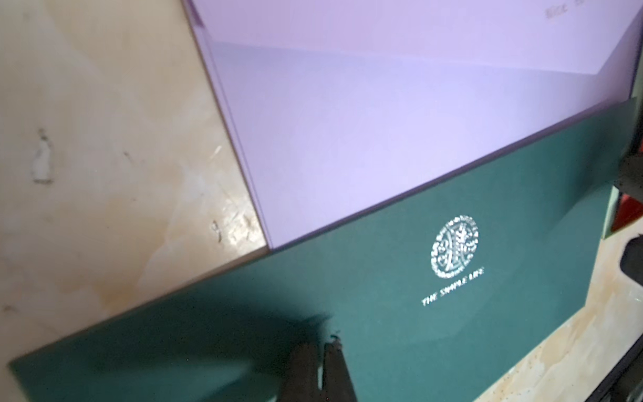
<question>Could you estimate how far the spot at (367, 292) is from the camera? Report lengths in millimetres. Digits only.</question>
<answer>106</answer>
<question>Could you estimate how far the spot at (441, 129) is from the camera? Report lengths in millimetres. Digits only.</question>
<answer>101</answer>
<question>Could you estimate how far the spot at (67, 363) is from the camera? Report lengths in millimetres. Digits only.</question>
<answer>69</answer>
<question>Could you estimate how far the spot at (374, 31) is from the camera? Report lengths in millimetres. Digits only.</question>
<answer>79</answer>
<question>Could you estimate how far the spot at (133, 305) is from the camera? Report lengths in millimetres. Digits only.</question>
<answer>72</answer>
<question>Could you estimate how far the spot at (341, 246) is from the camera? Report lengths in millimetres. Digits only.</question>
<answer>95</answer>
